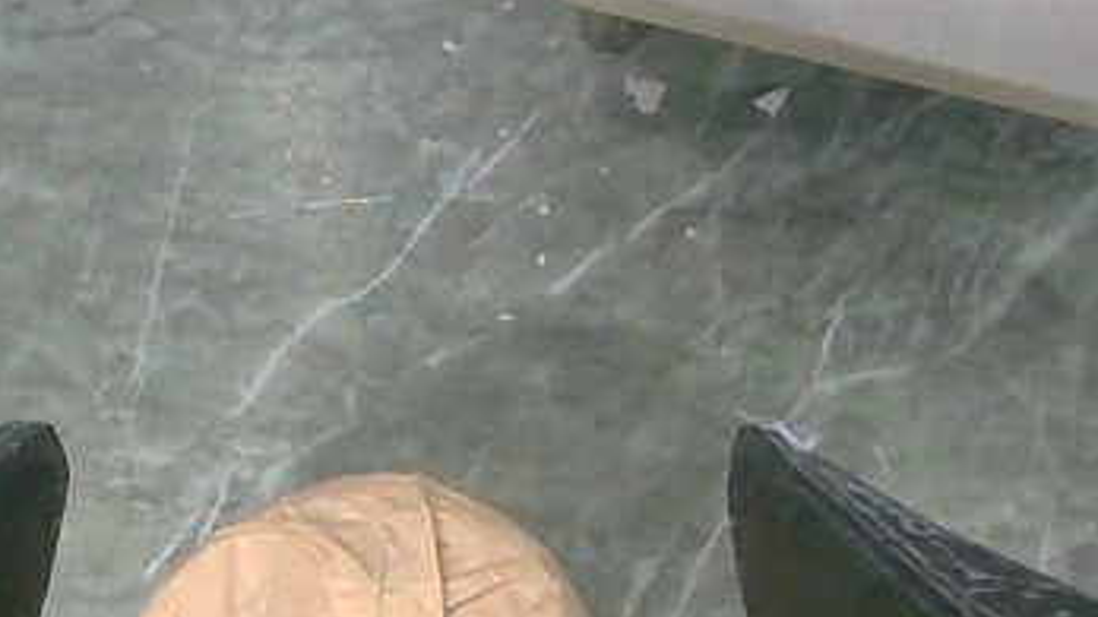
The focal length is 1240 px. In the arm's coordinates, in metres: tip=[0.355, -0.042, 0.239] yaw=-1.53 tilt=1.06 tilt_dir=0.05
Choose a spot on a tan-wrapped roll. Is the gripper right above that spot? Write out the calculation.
Tan-wrapped roll: pixel (374, 580)
Spot straight below the gripper: (465, 493)
Error right in the picture ≈ -0.018 m
Error up in the picture ≈ -0.017 m
Picture right, in the arm's axes = (cos(yaw), sin(yaw)) = (cos(-1.53), sin(-1.53)) = (0.041, -0.999)
Picture up, in the arm's axes = (-sin(yaw), cos(yaw)) = (0.999, 0.041)
Move = error right × picture right + error up × picture up = -0.018 × (0.041, -0.999) + (-0.017) × (0.999, 0.041) = (-0.018, 0.017) m
New position = tip + move = (0.355, -0.042) + (-0.018, 0.017) = (0.337, -0.025) m
Distance to move = √((-0.018)² + 0.017²) = 0.025 m
Lined up (within 0.02 m)? 0.025 ≥ 0.02, so no
